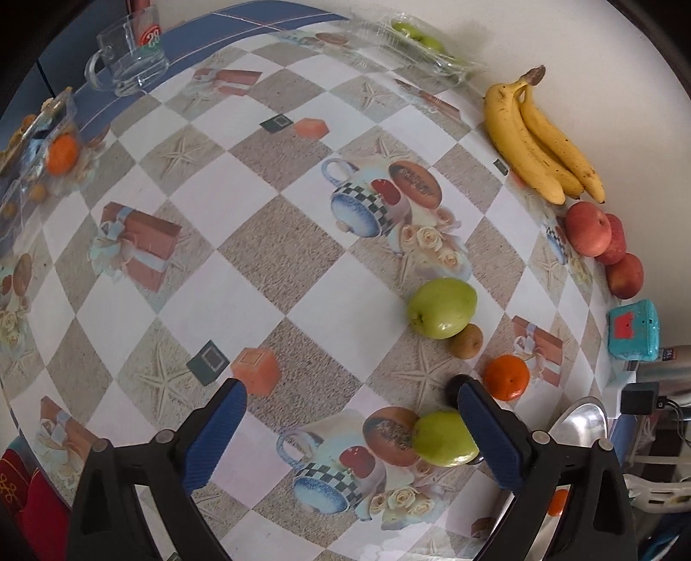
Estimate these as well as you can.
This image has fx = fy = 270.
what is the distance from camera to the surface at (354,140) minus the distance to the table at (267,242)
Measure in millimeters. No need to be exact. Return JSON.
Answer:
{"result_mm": 31}
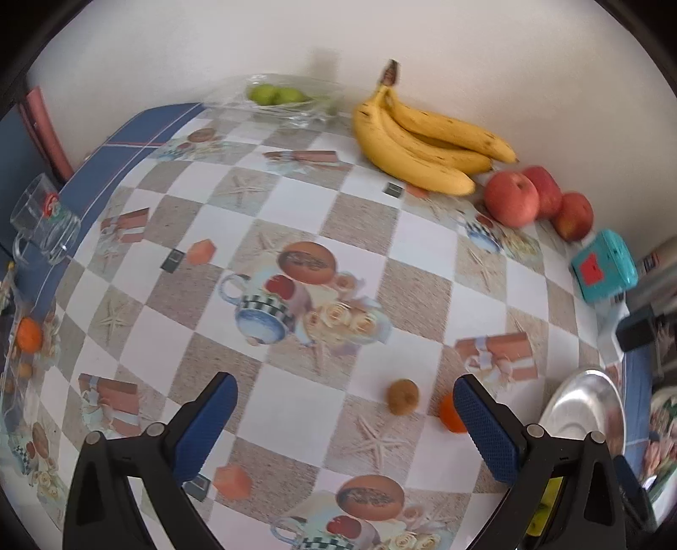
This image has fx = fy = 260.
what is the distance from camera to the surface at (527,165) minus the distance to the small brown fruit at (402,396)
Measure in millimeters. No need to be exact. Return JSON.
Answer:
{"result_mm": 137}
